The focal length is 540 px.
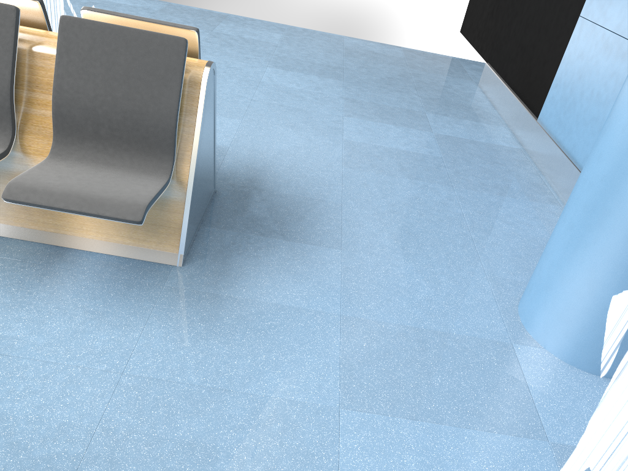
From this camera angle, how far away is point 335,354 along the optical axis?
2.06 metres

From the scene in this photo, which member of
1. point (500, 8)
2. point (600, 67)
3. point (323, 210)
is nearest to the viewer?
point (323, 210)

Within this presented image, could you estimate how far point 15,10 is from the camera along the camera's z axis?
208 centimetres

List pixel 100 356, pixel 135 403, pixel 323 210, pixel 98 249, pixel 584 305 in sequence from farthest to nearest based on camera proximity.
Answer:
pixel 323 210 > pixel 98 249 > pixel 584 305 > pixel 100 356 > pixel 135 403

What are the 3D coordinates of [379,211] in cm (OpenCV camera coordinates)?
(37, -13, 309)

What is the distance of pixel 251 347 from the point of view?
202 centimetres

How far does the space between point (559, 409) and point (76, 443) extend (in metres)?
1.66

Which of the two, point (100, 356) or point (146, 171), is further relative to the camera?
point (146, 171)

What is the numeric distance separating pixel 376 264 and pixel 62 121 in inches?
59.3

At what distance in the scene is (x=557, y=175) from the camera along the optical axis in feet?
12.5

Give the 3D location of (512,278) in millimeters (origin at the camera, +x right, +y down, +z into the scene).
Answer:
(998, 217, 2736)

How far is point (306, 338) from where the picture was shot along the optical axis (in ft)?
6.93

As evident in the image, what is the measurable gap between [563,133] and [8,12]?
11.3 feet

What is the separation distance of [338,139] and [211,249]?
1729 millimetres

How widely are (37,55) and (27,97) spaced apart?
0.56ft

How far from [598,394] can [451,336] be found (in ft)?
1.95

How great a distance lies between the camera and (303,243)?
268 centimetres

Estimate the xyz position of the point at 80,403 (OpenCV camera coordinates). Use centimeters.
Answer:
(-73, 52, 169)

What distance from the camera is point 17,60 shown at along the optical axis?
2173 millimetres

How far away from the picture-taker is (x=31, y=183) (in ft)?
6.38

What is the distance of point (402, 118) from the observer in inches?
180

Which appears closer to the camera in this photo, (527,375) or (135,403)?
(135,403)

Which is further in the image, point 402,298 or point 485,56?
point 485,56
